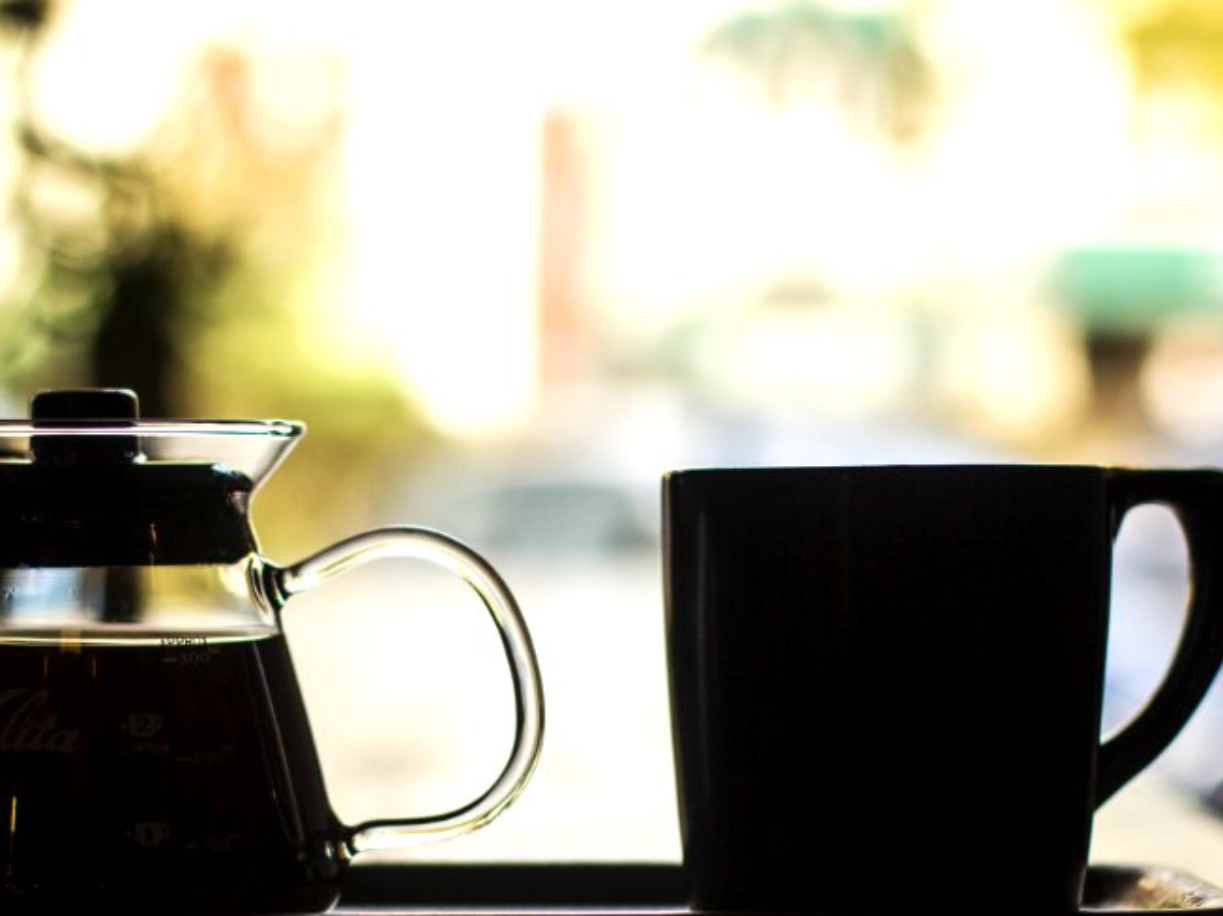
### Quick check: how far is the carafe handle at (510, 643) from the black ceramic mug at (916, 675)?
~81 mm

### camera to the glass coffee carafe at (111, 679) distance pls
~562 mm

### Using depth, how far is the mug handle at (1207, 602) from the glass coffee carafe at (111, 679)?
~225 mm

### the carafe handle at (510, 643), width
~53 mm

